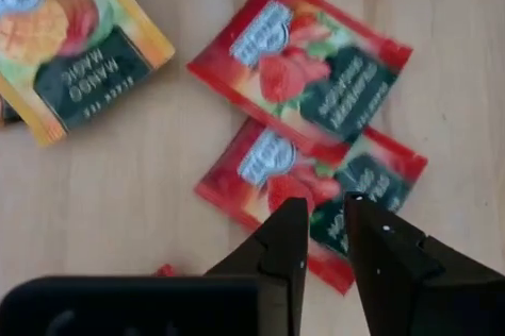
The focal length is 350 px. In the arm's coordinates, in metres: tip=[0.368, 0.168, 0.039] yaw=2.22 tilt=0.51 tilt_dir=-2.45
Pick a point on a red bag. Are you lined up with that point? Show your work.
Red bag: pixel (299, 65)
Spot straight below the gripper: (323, 203)
Offset right in the image ≈ -0.009 m
Offset up in the image ≈ 0.057 m
Image right, in the arm's axes = (cos(yaw), sin(yaw)) = (cos(2.22), sin(2.22)) = (-0.605, 0.797)
Image up, in the arm's axes = (-sin(yaw), cos(yaw)) = (-0.797, -0.605)
Move = offset right * image right + offset up * image up = -0.009 * (-0.605, 0.797) + 0.057 * (-0.797, -0.605) = (-0.040, -0.042) m
Goal = tip + move = (0.368, 0.168) + (-0.040, -0.042) = (0.328, 0.126) m
Length of the move = sqrt((-0.040)^2 + (-0.042)^2) = 0.058 m
Lined up (within 0.02 m)? 0.058 >= 0.02, so no
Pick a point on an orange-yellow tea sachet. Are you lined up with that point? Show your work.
Orange-yellow tea sachet: pixel (55, 33)
Spot straight below the gripper: (323, 203)
Offset right in the image ≈ -0.106 m
Offset up in the image ≈ 0.067 m
Image right, in the arm's axes = (cos(yaw), sin(yaw)) = (cos(2.22), sin(2.22)) = (-0.605, 0.797)
Image up, in the arm's axes = (-sin(yaw), cos(yaw)) = (-0.797, -0.605)
Move = offset right * image right + offset up * image up = -0.106 * (-0.605, 0.797) + 0.067 * (-0.797, -0.605) = (0.011, -0.125) m
Goal = tip + move = (0.368, 0.168) + (0.011, -0.125) = (0.379, 0.043) m
Length of the move = sqrt(0.011^2 + (-0.125)^2) = 0.125 m
Lined up (within 0.02 m)? 0.125 >= 0.02, so no
